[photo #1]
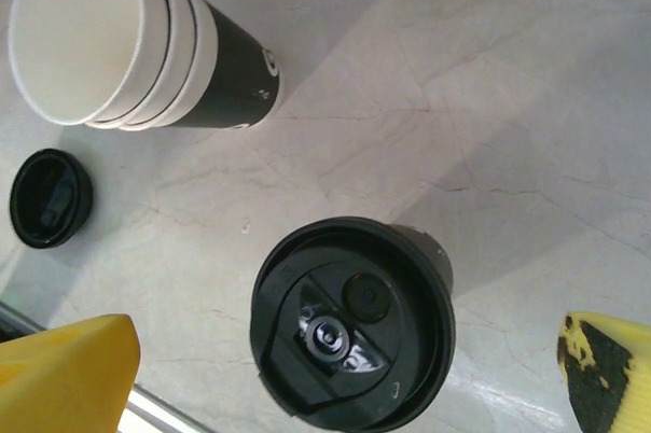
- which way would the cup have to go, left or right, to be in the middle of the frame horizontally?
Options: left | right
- right
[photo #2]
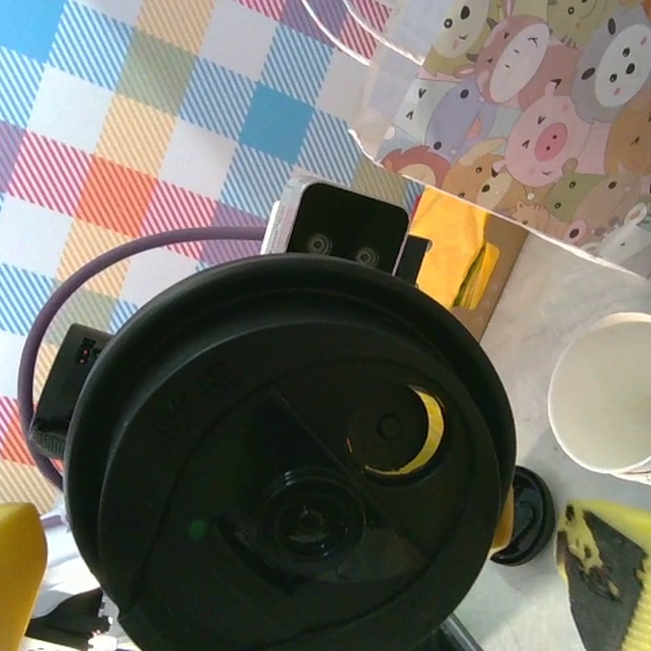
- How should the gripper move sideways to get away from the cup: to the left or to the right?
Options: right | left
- left
